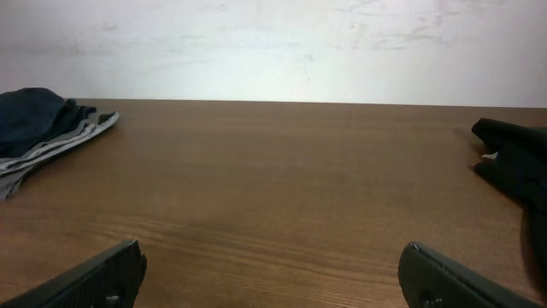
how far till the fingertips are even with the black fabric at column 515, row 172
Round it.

approx. 23 cm

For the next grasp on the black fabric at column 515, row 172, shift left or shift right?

right

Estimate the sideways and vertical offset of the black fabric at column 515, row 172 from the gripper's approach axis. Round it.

right: 31 cm; down: 9 cm

